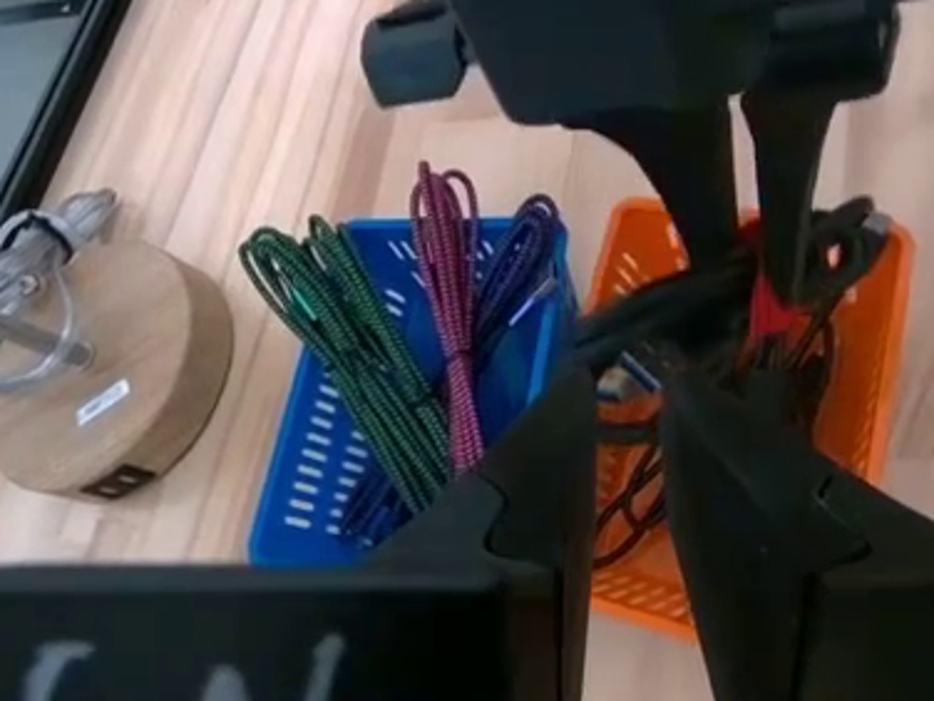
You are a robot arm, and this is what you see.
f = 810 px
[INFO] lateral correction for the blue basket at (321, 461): 11.4 cm to the left
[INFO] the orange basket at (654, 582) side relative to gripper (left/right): right
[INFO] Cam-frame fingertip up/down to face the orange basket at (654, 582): down
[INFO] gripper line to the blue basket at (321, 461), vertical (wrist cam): 14.1 cm down
